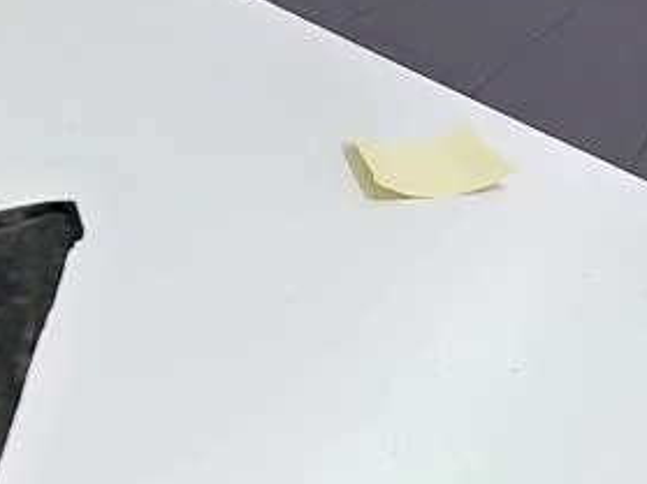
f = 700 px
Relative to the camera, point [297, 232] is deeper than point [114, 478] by 9.7 centimetres.
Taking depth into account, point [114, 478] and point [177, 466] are 1.8 centimetres apart.
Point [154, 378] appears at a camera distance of 26.6 centimetres.
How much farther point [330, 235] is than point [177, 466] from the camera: 9.4 centimetres.
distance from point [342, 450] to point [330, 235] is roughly 11.2 centimetres
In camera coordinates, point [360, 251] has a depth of 32.8 centimetres.
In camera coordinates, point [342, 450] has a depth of 25.1 centimetres.
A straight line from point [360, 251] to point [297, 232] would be 3.0 centimetres long.
